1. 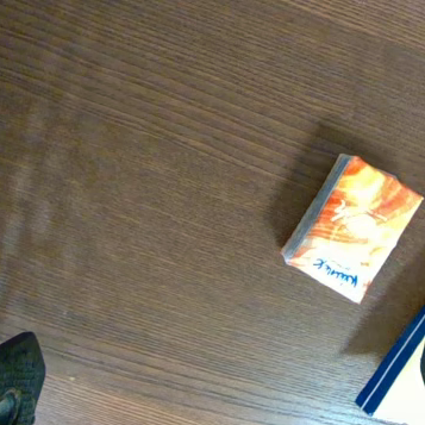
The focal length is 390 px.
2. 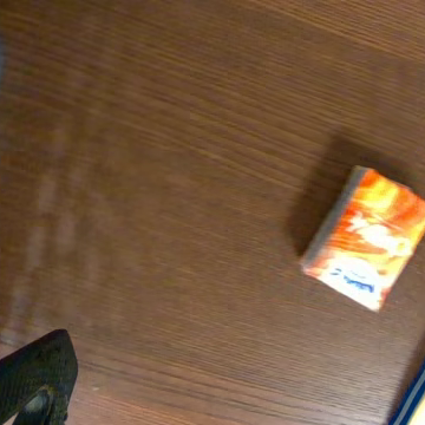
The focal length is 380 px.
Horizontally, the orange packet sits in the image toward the right.
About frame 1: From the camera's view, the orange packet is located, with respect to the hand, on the right.
